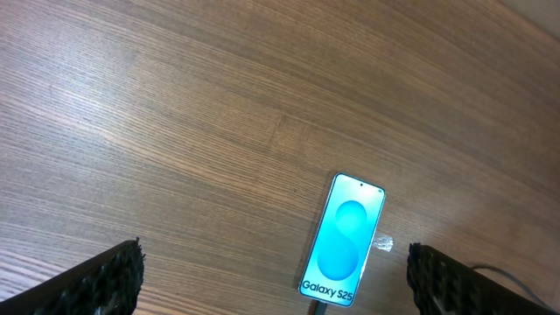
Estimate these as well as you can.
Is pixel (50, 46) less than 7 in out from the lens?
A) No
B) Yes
A
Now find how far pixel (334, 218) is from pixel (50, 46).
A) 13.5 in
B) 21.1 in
A
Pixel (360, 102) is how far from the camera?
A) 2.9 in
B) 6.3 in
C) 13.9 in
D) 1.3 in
C
